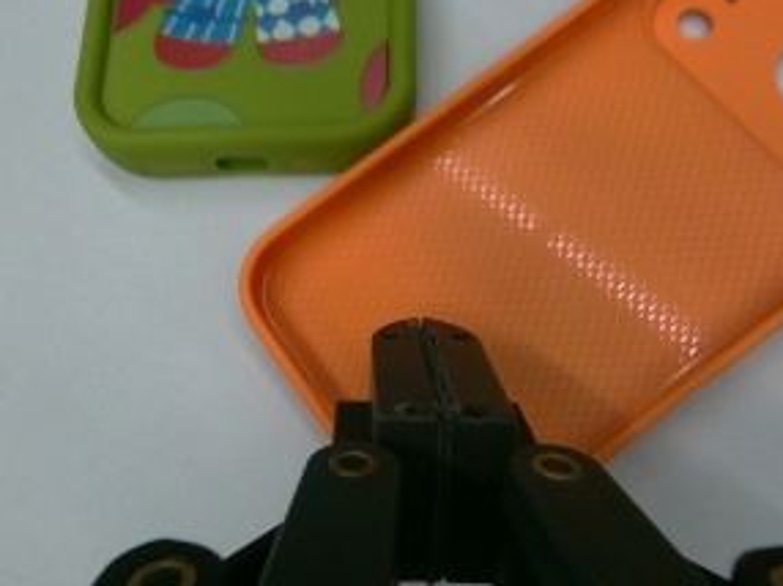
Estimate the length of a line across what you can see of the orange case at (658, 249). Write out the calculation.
Actual size ≈ 7.5 cm
Opposite edges: (515, 51), (736, 357)
Size in pixels = √((736 - 515)² + (357 - 51)²) = 377 px
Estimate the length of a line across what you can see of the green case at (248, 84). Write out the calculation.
Actual size ≈ 7.4 cm
Opposite edges: (78, 84), (412, 84)
Size in pixels = 412 - 78 = 334 px
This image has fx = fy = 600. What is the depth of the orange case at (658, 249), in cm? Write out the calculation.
Distance from the camera = focal length · actual size / size in pixels = 600 · 7.5 / 377 = 11.9 cm
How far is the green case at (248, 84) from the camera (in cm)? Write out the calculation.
Distance from the camera = focal length · actual size / size in pixels = 600 · 7.4 / 334 = 13.3 cm
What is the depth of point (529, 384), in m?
0.117
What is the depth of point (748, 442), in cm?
11.0
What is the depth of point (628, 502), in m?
0.060
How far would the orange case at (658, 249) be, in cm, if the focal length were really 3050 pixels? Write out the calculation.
Distance from the camera = focal length · actual size / size in pixels = 3050 · 7.5 / 377 = 60.7 cm
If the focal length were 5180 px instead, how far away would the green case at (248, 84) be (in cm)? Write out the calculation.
Distance from the camera = focal length · actual size / size in pixels = 5180 · 7.4 / 334 = 114.8 cm
